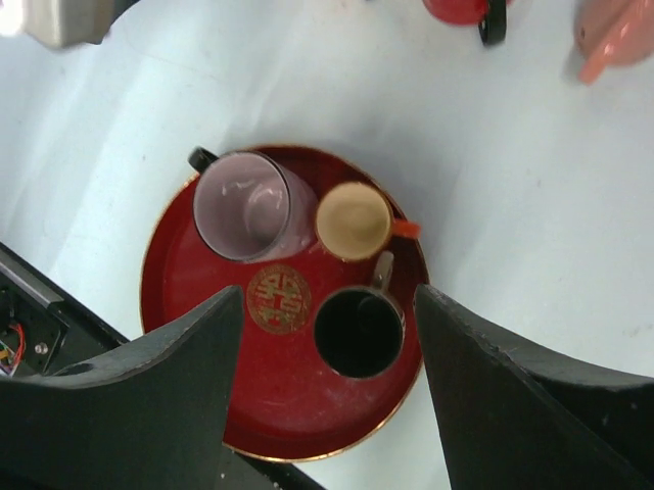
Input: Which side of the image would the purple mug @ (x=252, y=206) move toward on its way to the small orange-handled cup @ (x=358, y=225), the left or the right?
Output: Right.
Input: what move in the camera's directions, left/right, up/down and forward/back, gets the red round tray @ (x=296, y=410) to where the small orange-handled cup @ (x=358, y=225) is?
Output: Right by 0.055 m; up by 0.180 m; back by 0.057 m.
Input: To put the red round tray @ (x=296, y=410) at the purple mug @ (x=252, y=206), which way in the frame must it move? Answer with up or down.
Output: Up.
